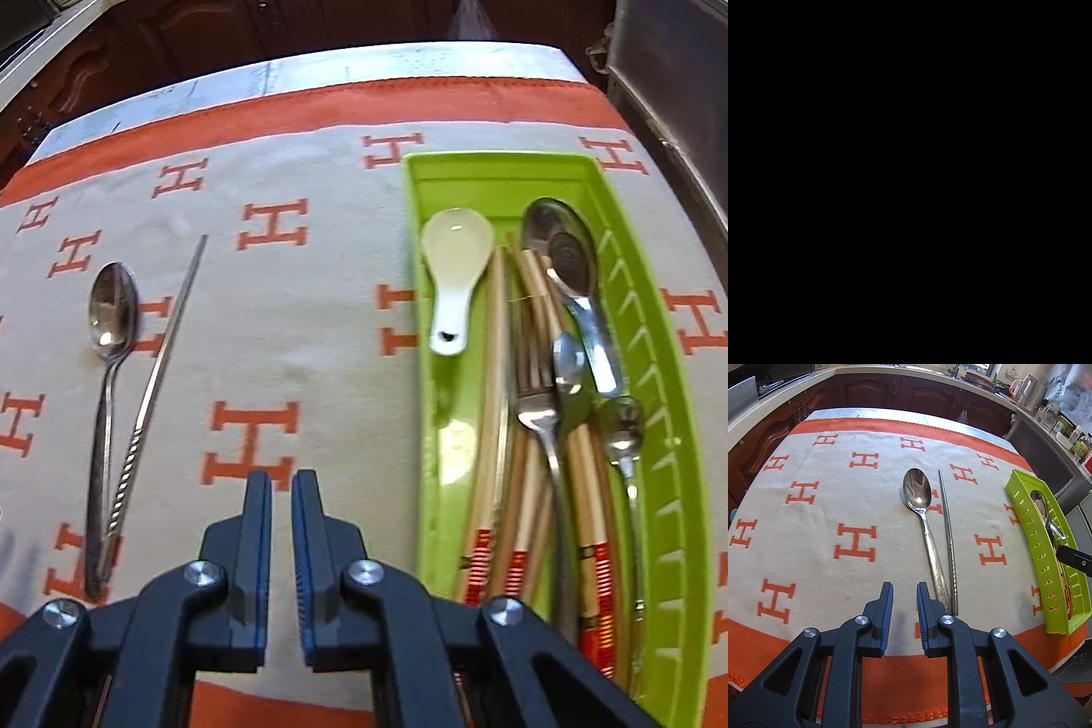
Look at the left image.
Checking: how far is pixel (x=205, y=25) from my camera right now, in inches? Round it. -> I'd estimate 29 inches.
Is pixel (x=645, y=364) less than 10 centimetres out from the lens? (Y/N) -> N
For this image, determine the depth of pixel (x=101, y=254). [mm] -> Somewhere near 298 millimetres.
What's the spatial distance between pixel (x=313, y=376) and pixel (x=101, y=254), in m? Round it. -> It's about 0.21 metres.
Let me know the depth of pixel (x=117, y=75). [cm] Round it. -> It's 72 centimetres away.
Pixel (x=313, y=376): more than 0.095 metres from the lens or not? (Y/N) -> Y
